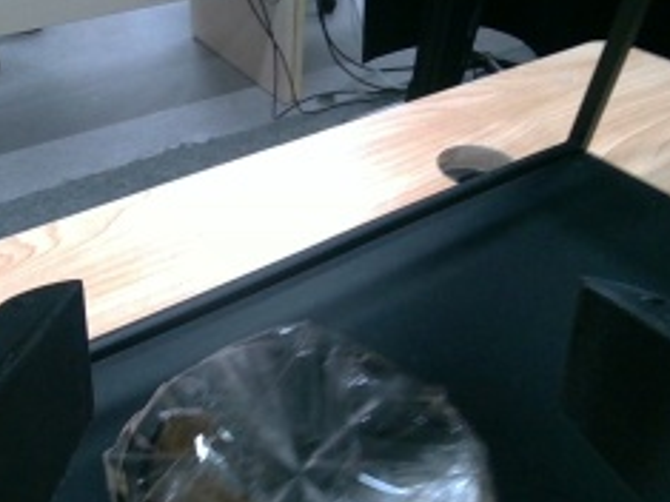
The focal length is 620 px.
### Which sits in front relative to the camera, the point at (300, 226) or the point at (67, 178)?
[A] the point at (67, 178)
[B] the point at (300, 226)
[B] the point at (300, 226)

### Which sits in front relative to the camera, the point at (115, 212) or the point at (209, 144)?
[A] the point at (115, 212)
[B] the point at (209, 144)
[A] the point at (115, 212)

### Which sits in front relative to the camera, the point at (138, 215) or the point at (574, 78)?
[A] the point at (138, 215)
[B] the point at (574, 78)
[A] the point at (138, 215)

